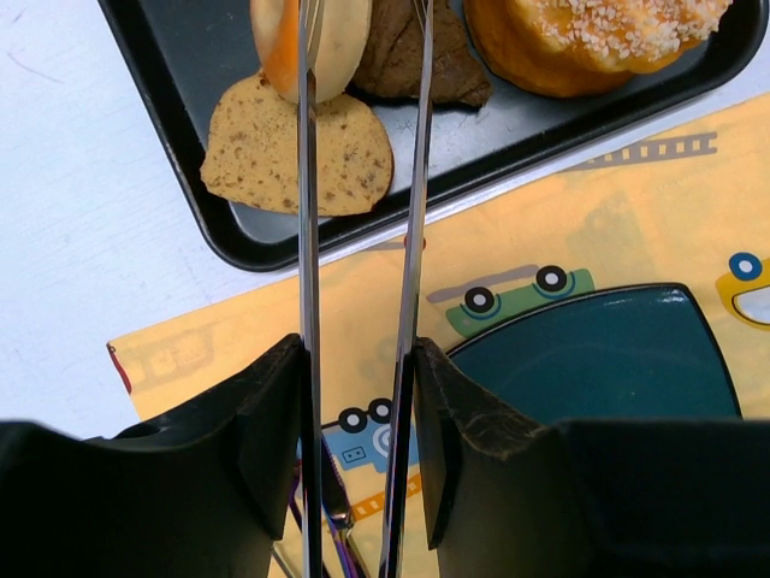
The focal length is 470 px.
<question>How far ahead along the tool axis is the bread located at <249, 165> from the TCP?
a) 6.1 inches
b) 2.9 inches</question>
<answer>a)</answer>
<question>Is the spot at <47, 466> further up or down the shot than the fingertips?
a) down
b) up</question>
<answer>a)</answer>
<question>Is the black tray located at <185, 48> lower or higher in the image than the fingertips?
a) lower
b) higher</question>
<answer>b)</answer>
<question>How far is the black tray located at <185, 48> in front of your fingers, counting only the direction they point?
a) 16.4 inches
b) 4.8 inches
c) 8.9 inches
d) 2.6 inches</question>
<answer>c)</answer>
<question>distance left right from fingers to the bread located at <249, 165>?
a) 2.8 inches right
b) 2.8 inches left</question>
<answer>b)</answer>
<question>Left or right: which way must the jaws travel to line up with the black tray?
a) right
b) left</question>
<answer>b)</answer>
